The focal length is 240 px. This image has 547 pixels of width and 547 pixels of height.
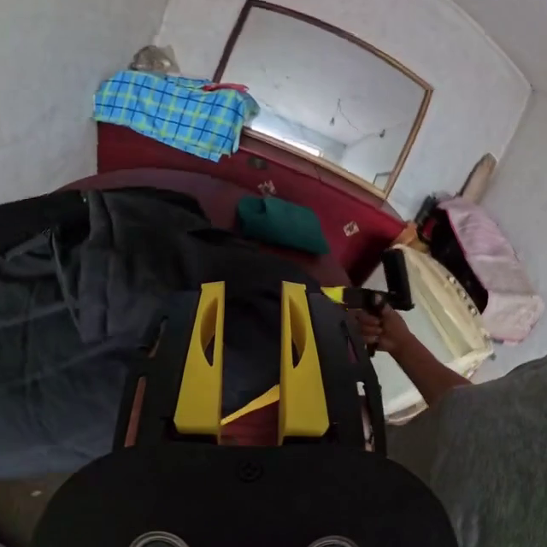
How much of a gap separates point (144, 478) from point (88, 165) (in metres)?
2.083

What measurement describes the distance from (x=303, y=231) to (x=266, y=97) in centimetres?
142.2

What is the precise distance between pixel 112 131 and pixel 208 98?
29.65 inches

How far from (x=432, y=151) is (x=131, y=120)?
2565 mm

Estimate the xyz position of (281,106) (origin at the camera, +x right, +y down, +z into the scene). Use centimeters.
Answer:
(10.3, -136.9, 172.4)

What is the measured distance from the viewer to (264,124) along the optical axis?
71.37 inches

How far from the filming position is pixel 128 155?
144.3 centimetres

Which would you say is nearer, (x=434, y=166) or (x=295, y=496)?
(x=295, y=496)

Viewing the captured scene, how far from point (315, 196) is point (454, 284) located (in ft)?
3.784

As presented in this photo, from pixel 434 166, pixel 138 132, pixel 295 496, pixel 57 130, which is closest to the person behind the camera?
pixel 295 496

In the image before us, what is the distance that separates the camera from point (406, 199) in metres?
2.198

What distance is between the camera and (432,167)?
1988mm

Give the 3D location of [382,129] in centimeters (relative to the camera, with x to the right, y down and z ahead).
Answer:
(98.9, -126.5, 182.1)

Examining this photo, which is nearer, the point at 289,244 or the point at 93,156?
the point at 289,244

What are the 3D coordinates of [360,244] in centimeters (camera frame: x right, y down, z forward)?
(72.7, -25.0, 195.6)

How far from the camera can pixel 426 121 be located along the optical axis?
5.708 feet

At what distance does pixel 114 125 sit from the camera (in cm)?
128.6

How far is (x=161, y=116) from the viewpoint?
127.5 centimetres

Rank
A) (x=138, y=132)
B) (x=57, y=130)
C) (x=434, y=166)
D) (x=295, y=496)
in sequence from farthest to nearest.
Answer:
1. (x=434, y=166)
2. (x=138, y=132)
3. (x=57, y=130)
4. (x=295, y=496)

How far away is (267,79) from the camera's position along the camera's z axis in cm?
158.4

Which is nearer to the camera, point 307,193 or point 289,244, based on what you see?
point 289,244

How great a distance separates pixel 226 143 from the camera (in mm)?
1416

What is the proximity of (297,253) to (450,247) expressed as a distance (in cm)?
182.2
